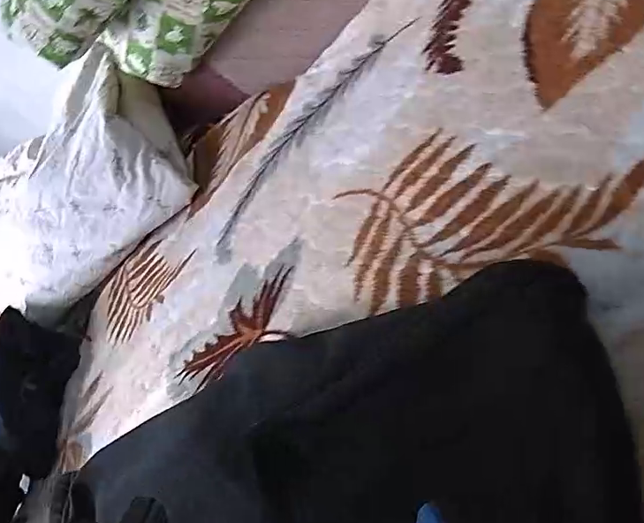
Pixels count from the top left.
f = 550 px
1. What distance is the spot at (571, 97) from the camera at? (Unit: inches) Tell me briefly.
About 9.5 inches from the camera.
2. Find a white pillow. Give the pixel, then the depth in inches.
(86, 192), 22.4 inches
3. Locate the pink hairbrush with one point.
I'd need a view that shows the pink hairbrush, and this one doesn't.
4. Estimate the camera's range to the spot at (427, 116). (Unit: inches) Tell me briefly.
Roughly 12.7 inches.
